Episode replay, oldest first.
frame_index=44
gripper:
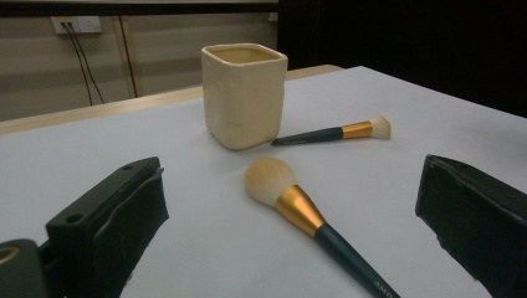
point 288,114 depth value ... 0.427 meters.
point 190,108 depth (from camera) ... 0.423 meters.
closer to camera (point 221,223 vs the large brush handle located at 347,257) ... The large brush handle located at 347,257.
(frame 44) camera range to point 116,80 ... 1.348 meters.
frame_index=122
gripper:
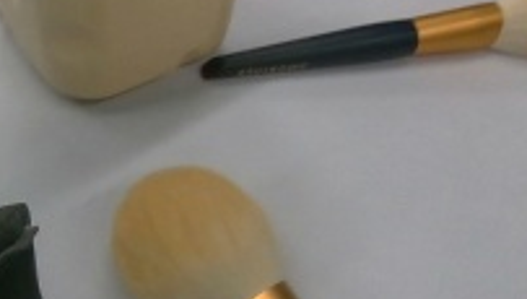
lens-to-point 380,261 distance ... 0.201 meters.
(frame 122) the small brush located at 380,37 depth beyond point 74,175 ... 0.059 meters.
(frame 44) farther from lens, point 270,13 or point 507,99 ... Point 270,13.
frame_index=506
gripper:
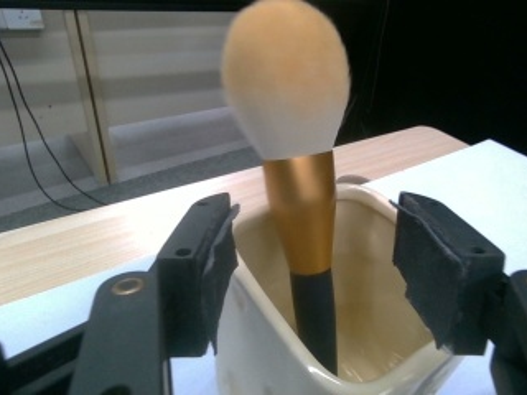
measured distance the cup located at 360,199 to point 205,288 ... 0.104 meters.
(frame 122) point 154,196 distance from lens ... 0.163 meters.
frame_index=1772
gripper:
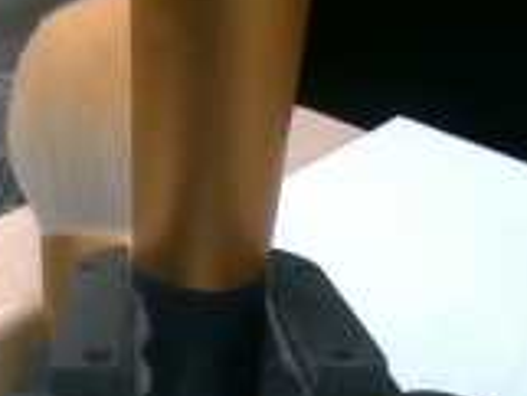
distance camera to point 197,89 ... 0.077 meters.
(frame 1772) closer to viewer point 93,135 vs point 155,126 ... Point 155,126.
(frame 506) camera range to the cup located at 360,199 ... 0.161 meters.
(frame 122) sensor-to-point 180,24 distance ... 0.209 meters.
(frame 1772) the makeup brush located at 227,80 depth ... 0.077 meters.
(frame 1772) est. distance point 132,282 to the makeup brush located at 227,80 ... 0.030 meters.
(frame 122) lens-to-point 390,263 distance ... 0.201 meters.
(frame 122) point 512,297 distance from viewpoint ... 0.203 meters.
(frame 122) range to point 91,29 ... 0.184 meters.
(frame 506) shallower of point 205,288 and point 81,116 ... Point 205,288.
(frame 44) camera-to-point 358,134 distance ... 0.371 meters.
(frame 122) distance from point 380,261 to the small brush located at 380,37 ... 0.105 meters.
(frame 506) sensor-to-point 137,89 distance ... 1.296 meters.
